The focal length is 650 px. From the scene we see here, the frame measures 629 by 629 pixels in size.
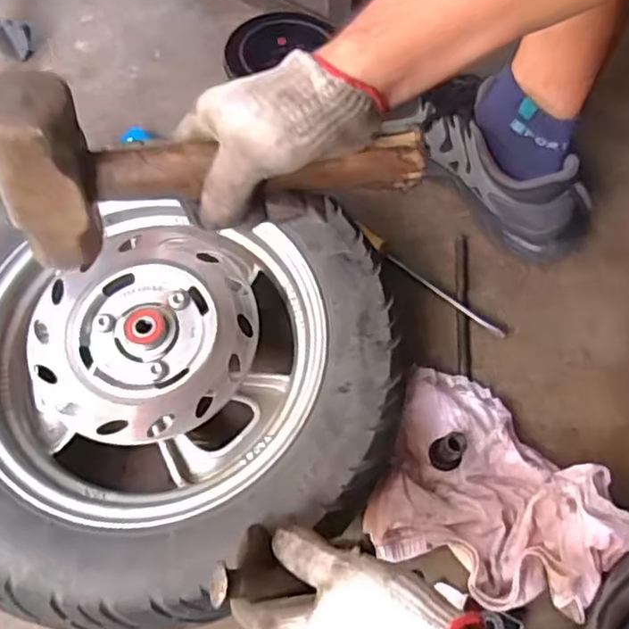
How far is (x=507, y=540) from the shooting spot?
1.757 feet

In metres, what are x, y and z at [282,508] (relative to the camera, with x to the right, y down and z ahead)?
(-0.021, 0.130, 0.459)

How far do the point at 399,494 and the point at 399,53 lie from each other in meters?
0.337

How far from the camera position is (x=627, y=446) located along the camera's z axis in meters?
0.579

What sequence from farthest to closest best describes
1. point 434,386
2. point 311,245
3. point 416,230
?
point 416,230 > point 434,386 > point 311,245

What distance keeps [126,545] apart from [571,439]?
38.5 cm

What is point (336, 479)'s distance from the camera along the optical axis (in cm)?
47.3

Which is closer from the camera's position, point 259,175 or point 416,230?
point 259,175

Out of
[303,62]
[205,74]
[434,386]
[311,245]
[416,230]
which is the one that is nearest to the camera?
[303,62]

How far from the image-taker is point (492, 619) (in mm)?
516

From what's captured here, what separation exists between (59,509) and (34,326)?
134 mm

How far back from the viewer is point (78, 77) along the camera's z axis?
2.431 feet

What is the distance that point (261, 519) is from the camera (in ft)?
1.497

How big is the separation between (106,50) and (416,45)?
1.815ft

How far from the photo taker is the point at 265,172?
0.362m

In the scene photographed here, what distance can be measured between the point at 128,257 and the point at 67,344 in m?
0.080

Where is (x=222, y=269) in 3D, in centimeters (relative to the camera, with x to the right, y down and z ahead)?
(-7.2, -3.8, 52.0)

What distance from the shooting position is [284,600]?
399mm

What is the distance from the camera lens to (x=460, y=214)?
67.3 centimetres

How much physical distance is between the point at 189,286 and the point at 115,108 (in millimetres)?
318

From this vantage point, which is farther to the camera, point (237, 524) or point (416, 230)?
point (416, 230)

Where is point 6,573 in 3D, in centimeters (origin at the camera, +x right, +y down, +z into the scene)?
(-19.9, 16.5, 44.7)

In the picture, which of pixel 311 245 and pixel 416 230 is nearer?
pixel 311 245
